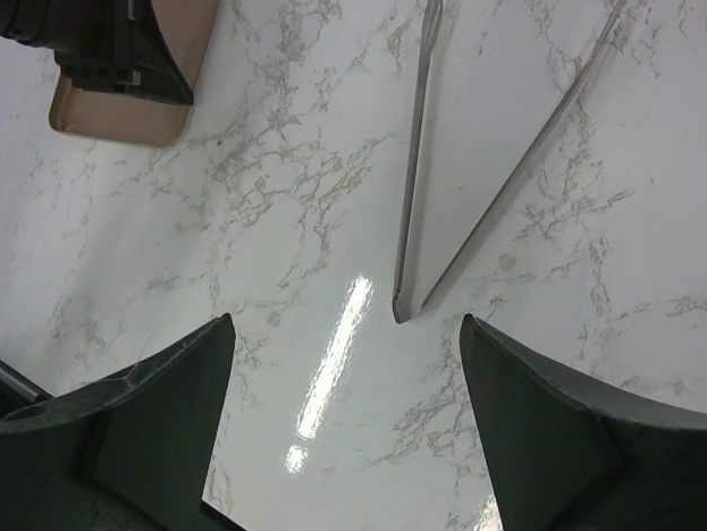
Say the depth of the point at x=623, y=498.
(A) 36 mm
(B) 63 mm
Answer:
B
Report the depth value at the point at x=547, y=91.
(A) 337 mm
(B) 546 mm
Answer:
A
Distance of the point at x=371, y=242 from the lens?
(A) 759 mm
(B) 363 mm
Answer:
B
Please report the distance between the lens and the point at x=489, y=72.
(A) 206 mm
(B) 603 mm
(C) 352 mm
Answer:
C
